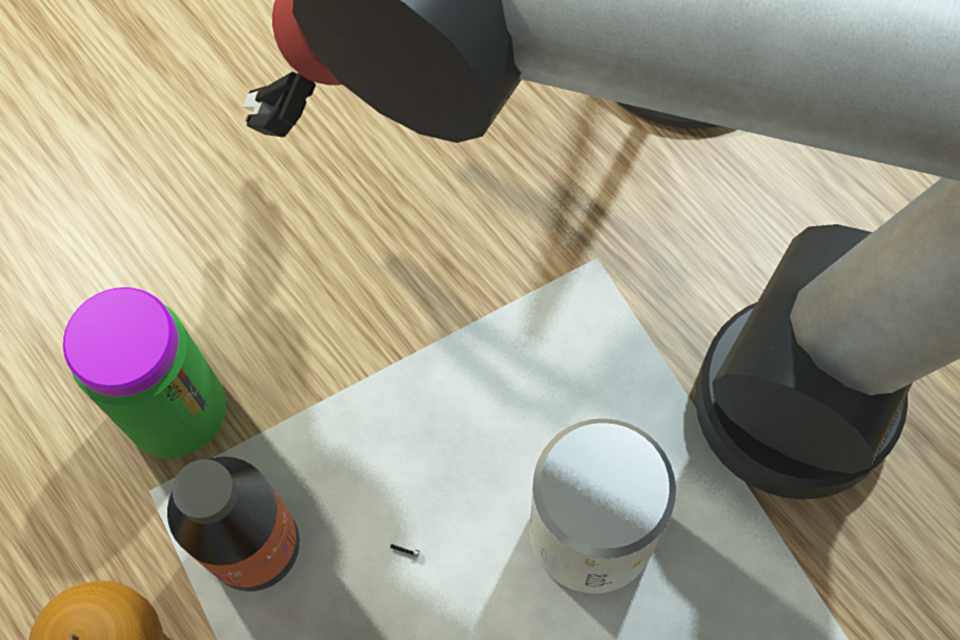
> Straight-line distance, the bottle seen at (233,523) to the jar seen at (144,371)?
Roughly 0.093 m in a straight line.
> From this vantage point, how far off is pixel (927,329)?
It's 0.530 m away.
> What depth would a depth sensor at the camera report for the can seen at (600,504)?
Depth: 0.628 m.
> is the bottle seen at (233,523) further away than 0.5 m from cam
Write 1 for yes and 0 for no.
1
